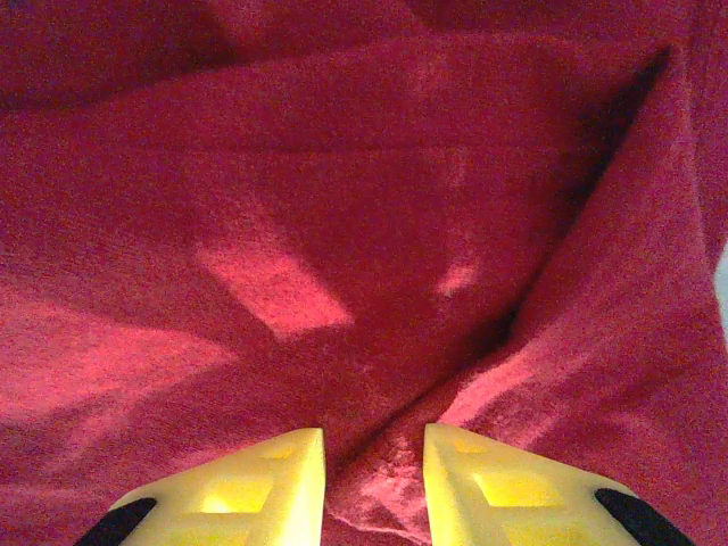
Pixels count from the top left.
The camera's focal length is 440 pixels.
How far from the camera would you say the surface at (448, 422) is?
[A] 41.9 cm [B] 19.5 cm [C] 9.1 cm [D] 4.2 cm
[C] 9.1 cm
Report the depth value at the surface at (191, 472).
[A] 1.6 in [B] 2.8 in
[B] 2.8 in
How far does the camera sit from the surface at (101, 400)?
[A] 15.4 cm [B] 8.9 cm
[B] 8.9 cm
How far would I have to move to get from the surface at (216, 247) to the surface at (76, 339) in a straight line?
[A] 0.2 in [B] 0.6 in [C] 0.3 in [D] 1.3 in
[D] 1.3 in
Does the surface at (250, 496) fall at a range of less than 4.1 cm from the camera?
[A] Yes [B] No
[B] No
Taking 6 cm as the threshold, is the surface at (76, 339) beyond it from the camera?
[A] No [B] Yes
[B] Yes
